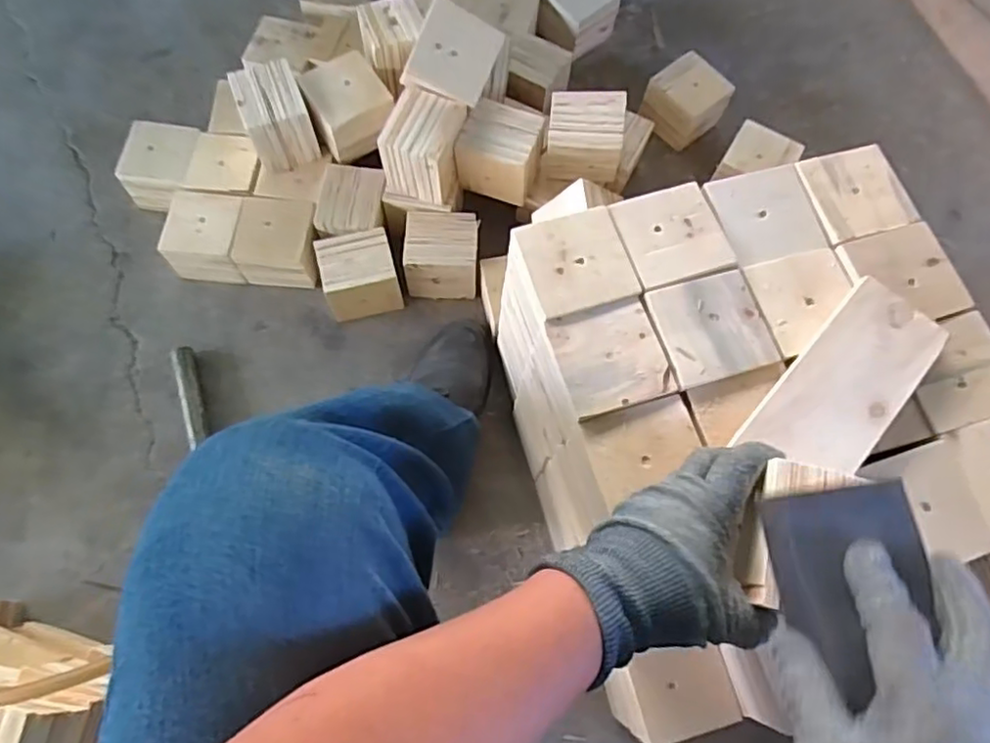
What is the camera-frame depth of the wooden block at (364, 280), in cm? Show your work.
Opposite edges: (349, 234), (367, 316)
True size across the view ≈ 11.1 cm
Size in pixels = √((367 − 349)² + (316 − 234)²) = 84 px
Focal length ≈ 640 px
Depth = focal length × true size ÷ size in pixels = 640 × 11.1 ÷ 84 = 84.6 cm
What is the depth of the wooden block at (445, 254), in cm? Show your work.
Opposite edges: (440, 212), (440, 299)
True size across the view ≈ 11.7 cm
Size in pixels = 299 − 212 = 87 px
Depth = focal length × true size ÷ size in pixels = 640 × 11.7 ÷ 87 = 86.1 cm
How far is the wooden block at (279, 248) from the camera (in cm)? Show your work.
Opposite edges: (273, 198), (273, 286)
True size across the view ≈ 11.9 cm
Size in pixels = 286 − 198 = 88 px
Depth = focal length × true size ÷ size in pixels = 640 × 11.9 ÷ 88 = 86.5 cm
